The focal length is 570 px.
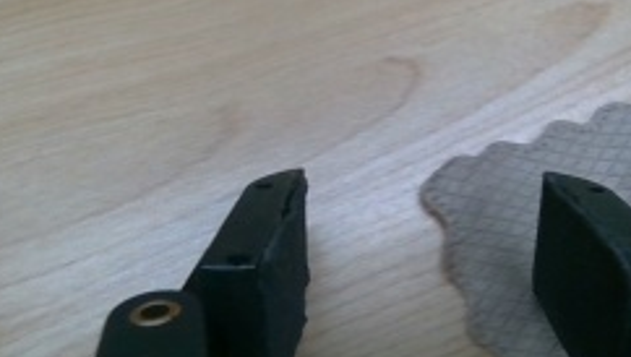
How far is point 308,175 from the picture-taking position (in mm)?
120

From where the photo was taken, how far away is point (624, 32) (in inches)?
5.17

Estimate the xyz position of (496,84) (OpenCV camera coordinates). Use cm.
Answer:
(4.2, -2.2, 12.7)

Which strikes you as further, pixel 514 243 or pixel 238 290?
pixel 514 243

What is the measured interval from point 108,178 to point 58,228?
0.044 feet

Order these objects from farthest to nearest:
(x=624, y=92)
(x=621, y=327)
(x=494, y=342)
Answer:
(x=624, y=92), (x=494, y=342), (x=621, y=327)

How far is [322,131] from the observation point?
12.4cm

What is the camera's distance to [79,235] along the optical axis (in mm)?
117

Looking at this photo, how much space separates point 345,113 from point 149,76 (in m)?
0.045

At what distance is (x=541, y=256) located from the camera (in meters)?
0.096

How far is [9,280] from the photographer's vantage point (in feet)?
0.374

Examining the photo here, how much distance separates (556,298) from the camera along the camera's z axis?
0.086 meters

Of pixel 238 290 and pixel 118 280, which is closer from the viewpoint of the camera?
pixel 238 290

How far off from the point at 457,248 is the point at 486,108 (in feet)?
0.112

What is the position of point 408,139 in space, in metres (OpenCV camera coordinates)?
(0.020, -0.009, 0.122)

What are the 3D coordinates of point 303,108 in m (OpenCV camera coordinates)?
(-0.002, -0.016, 0.127)

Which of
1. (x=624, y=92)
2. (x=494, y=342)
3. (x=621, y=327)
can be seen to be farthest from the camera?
(x=624, y=92)

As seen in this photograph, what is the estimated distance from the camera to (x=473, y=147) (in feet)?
0.398

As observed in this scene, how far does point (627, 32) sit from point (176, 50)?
10.8cm

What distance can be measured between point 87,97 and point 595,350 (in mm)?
112

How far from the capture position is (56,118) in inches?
5.03

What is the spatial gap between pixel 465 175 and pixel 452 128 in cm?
1.2
